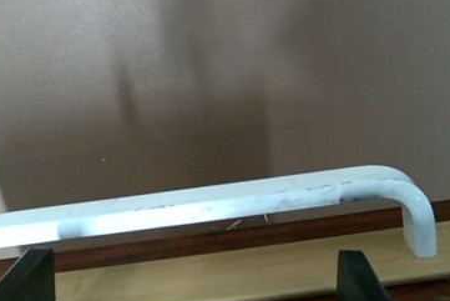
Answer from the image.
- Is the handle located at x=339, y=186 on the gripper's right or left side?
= right
